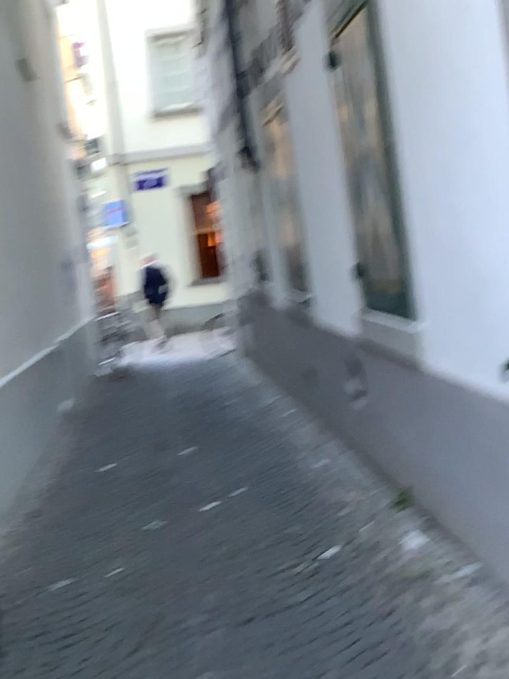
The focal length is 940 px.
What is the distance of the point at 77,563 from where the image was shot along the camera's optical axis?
4277mm

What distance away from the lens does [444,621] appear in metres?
3.14

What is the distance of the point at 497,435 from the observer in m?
3.09

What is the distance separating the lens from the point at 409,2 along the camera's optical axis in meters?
3.34

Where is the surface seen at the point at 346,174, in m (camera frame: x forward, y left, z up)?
(4.70, -0.46, 0.83)

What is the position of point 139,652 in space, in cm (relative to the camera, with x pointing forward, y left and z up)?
(328, 40, -108)

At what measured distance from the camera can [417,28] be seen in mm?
3287

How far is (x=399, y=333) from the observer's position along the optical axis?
4.23m

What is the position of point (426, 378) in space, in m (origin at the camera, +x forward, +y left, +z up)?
(3.89, -0.70, -0.16)

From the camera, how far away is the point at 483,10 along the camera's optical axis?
262 centimetres

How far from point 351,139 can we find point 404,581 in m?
2.11

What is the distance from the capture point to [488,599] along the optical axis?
325 centimetres

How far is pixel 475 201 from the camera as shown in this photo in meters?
3.00
